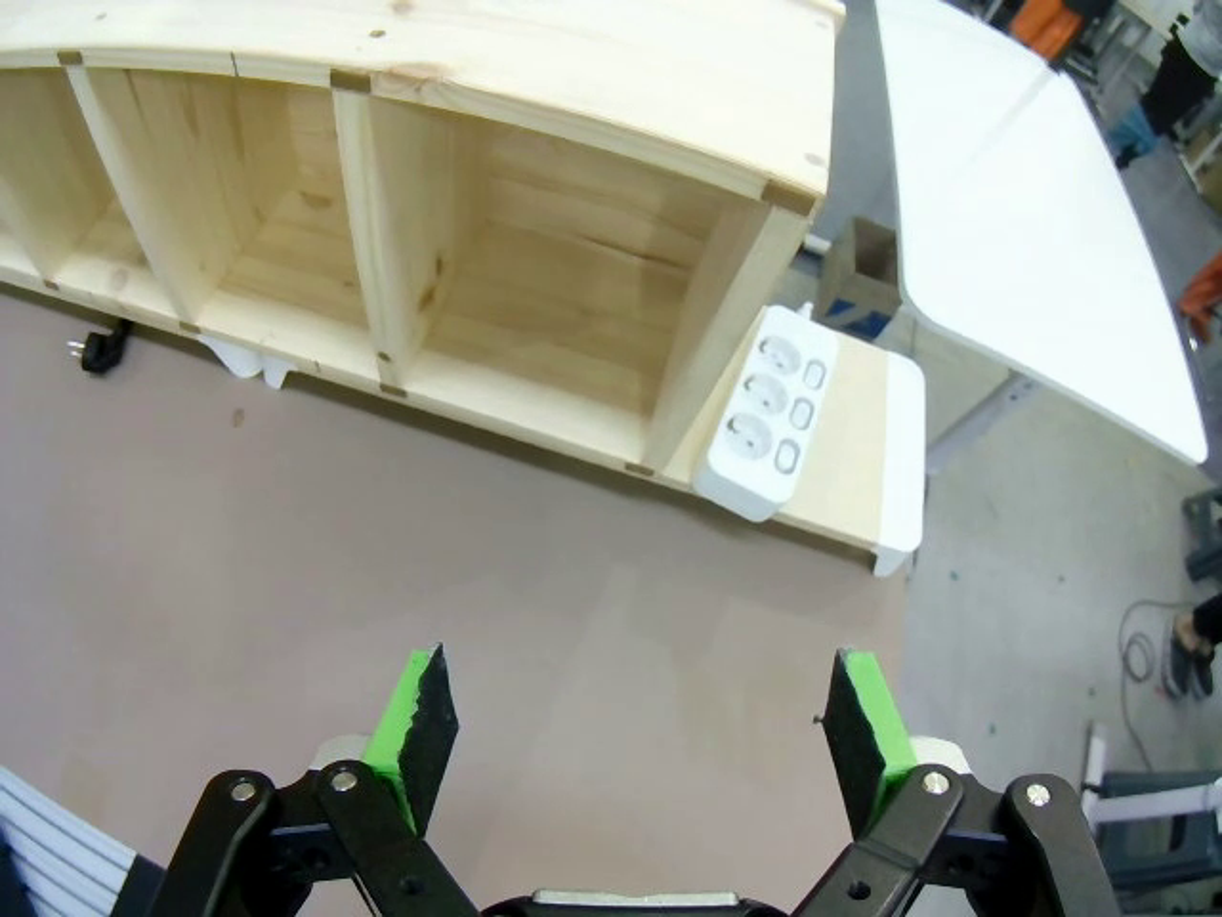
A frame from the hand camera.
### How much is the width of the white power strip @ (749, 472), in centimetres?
Edge to edge, the white power strip @ (749, 472) spans 6.9 cm.

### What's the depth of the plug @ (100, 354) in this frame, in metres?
The depth of the plug @ (100, 354) is 0.503 m.

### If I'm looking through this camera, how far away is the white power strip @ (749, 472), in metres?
From where the picture was taken, the white power strip @ (749, 472) is about 0.483 m away.

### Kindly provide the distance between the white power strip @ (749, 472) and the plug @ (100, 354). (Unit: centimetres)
The plug @ (100, 354) lies at a distance from the white power strip @ (749, 472) of about 57.3 cm.

